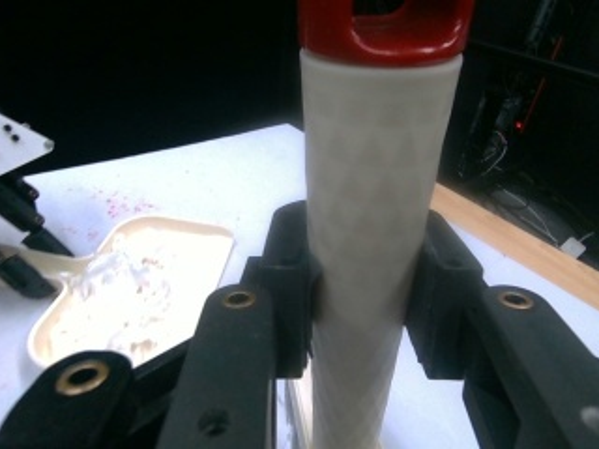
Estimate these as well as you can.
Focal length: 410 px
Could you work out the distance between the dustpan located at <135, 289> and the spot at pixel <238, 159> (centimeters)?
approx 26 cm
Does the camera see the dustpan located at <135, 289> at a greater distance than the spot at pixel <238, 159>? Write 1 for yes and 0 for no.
0
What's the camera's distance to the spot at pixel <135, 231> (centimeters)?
Estimated at 40 cm.
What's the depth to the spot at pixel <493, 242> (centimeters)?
About 47 cm from the camera.
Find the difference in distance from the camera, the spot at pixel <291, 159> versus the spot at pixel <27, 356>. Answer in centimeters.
Around 28 cm, I think.
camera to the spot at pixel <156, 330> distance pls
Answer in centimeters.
Estimated at 31 cm.
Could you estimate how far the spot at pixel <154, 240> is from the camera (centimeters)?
Maybe 40 cm.
